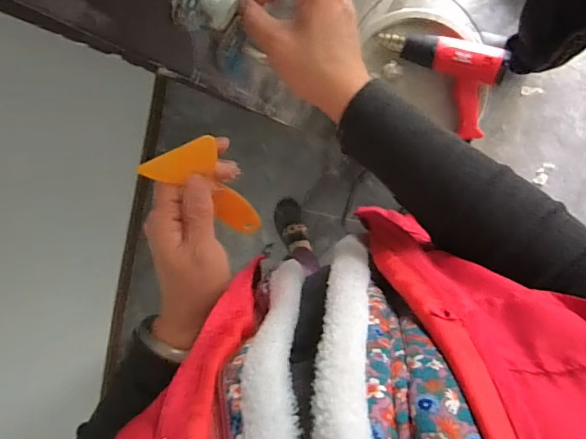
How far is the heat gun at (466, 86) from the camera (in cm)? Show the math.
Opposite edges: (388, 50), (505, 50)
Real size ≈ 28.5 cm
Size in pixels = 505 − 388 = 117 px
Focal length ≈ 450 px
Depth = focal length × real size ÷ size in pixels = 450 × 28.5 ÷ 117 = 109.6 cm
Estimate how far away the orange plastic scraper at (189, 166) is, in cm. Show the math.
Opposite edges: (145, 161), (259, 228)
Real size ≈ 11.0 cm
Size in pixels = √((259 − 145)² + (228 − 161)²) = 132 px
Depth = focal length × real size ÷ size in pixels = 450 × 11.0 ÷ 132 = 37.5 cm
